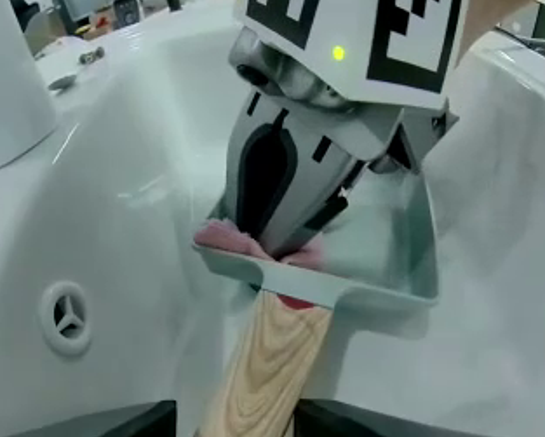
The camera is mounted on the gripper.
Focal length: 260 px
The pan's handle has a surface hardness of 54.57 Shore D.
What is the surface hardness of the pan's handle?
54.57 Shore D
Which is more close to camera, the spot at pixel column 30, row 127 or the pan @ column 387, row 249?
The spot at pixel column 30, row 127.
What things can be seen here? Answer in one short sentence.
A pale green pan with a wooden handle, a pink cloth, a gripper with black and white markers, and a white sink are in view.
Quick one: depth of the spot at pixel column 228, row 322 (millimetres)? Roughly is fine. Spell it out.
One hundred seventy-eight millimetres.
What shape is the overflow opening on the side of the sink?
Round, like a ring
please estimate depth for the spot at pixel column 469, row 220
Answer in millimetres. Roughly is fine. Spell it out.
Two hundred twenty-nine millimetres.
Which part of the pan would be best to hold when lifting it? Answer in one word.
Handle
